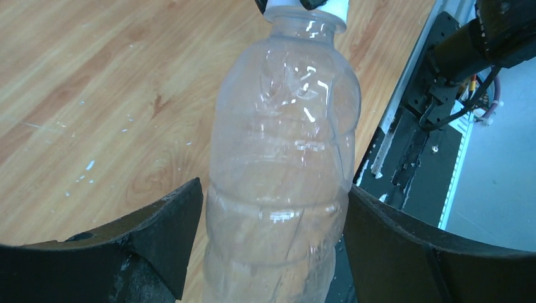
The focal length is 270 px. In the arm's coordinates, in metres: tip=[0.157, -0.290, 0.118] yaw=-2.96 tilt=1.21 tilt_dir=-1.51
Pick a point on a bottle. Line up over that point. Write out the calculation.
Bottle: pixel (289, 102)
Going straight down, the gripper lands at: (270, 186)
Gap right in the image ~ -0.010 m (as if seen from straight overhead; perspective puts the point's pixel right of the landing spot)
Gap up in the image ~ 0.021 m
Image right, in the arm's axes = (cos(yaw), sin(yaw)) = (cos(-2.96), sin(-2.96)) = (-0.984, -0.181)
Image up, in the arm's axes = (-sin(yaw), cos(yaw)) = (0.181, -0.984)
Move = gap right * image right + gap up * image up = -0.010 * (-0.984, -0.181) + 0.021 * (0.181, -0.984) = (0.014, -0.019) m
Target = tip + move = (0.157, -0.290) + (0.014, -0.019) = (0.171, -0.309) m
Distance to move = sqrt(0.014**2 + (-0.019)**2) = 0.024 m
Lined up before moving (within 0.02 m)? 0.024 >= 0.02, so no
